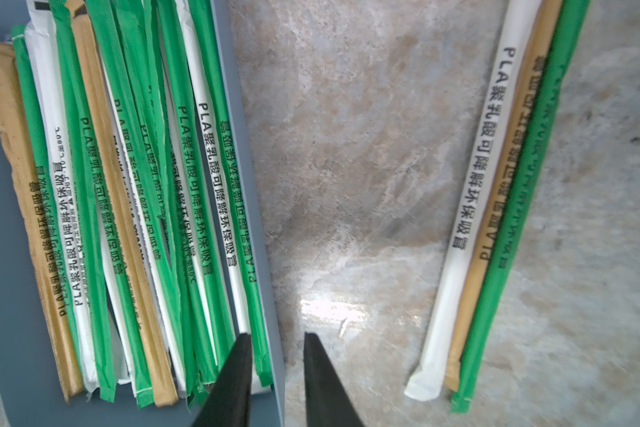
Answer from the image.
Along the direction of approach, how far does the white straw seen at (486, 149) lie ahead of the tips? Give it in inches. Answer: 2.4in
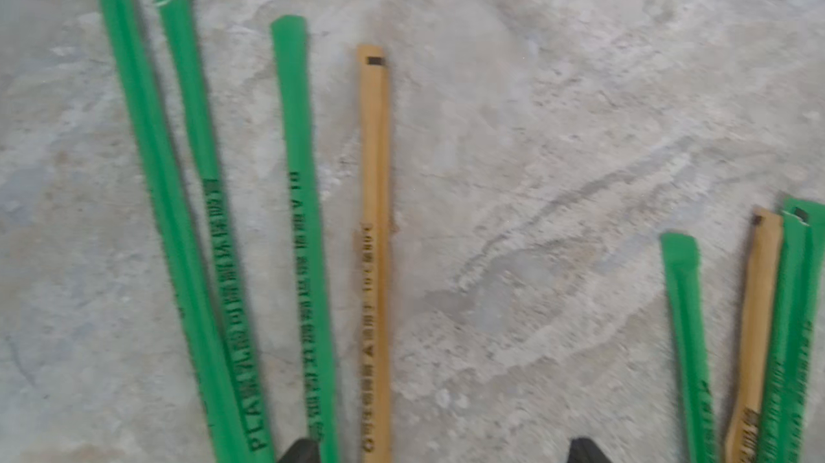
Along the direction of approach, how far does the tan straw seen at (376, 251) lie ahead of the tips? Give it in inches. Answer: 3.0in
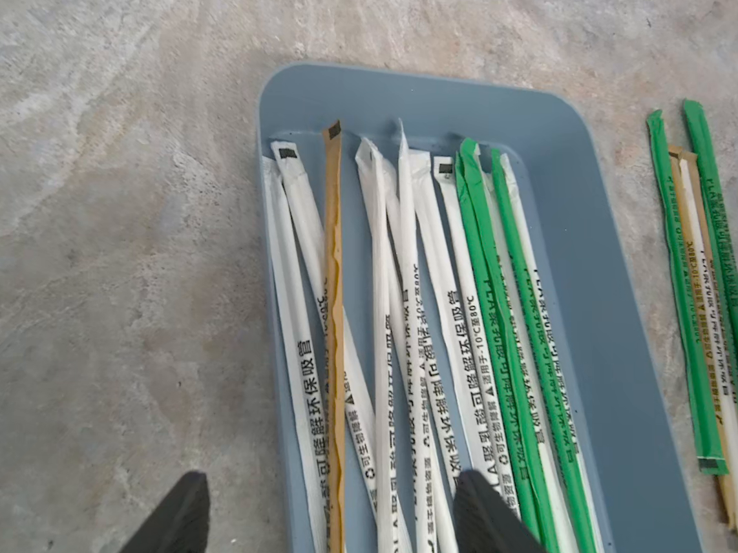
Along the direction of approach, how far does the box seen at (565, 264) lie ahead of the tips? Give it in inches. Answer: 5.9in
